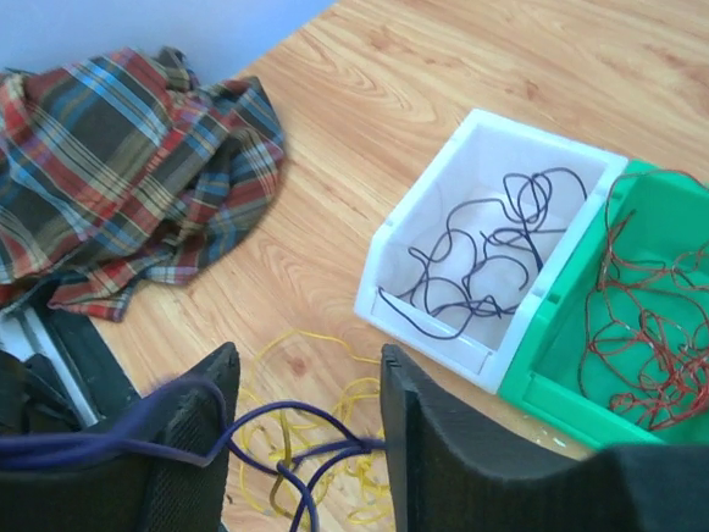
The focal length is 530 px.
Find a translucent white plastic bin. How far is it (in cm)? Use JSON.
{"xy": [497, 147], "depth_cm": 40.3}
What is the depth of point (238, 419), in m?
0.389
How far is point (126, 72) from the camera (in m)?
0.445
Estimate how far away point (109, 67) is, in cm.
44.6
